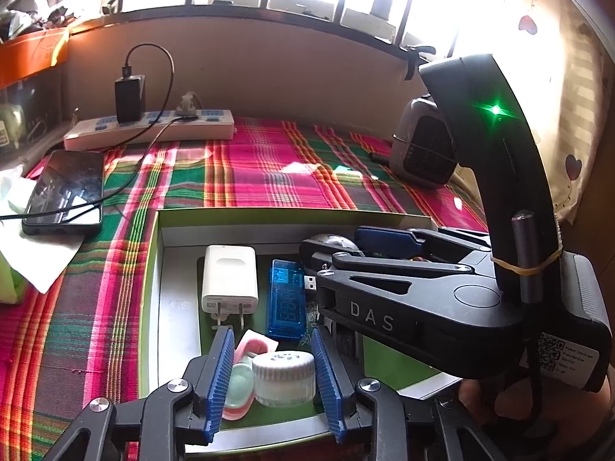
To reach the white charger at (229, 288), does the phone at (70, 178) need to go left or right, judging by the image?
(1) left
(2) right
(2)
in the picture, is the phone at (70, 178) down or up relative to the white charger at (229, 288)?
(1) up
(2) down
(1)
Is the white charger at (229, 288) too wide for a 0.017 m grip?
(1) Yes
(2) No
(1)
